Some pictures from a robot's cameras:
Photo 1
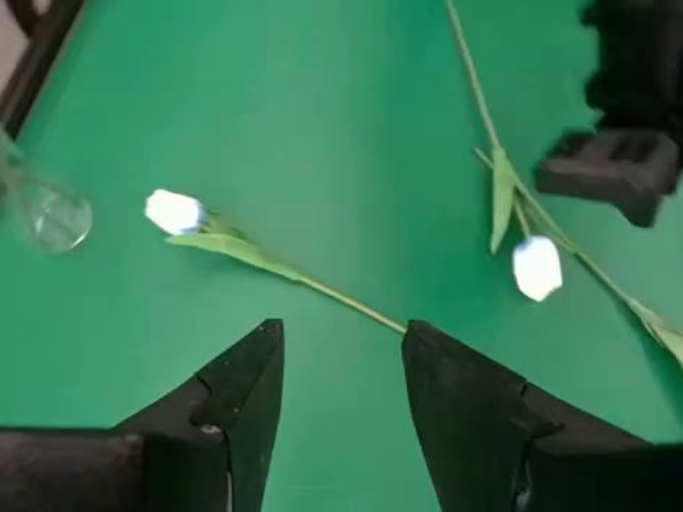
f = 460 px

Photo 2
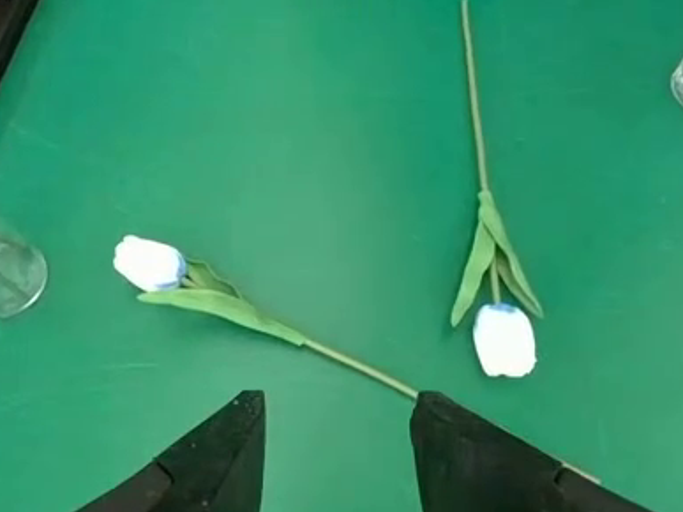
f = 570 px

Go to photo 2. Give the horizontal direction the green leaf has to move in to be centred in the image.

left

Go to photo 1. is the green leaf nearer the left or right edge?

right

